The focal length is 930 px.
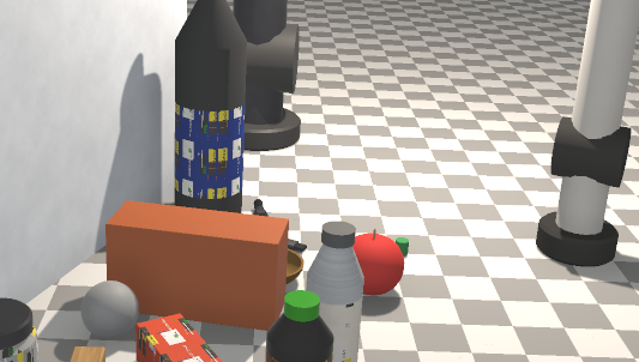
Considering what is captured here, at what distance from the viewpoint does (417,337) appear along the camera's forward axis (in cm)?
96.7

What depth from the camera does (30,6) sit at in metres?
0.889

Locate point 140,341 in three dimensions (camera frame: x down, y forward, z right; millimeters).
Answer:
(150, 873, -168)

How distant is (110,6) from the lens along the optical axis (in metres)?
1.029

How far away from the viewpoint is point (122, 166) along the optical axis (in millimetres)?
1121

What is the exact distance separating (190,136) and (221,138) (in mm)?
39

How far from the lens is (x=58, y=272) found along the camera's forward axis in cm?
102.6

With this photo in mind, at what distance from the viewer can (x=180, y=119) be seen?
1141 millimetres

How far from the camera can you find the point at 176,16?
3.888 feet

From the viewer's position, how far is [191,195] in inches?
45.92

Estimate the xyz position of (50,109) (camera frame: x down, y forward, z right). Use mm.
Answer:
(-74, 954, -279)
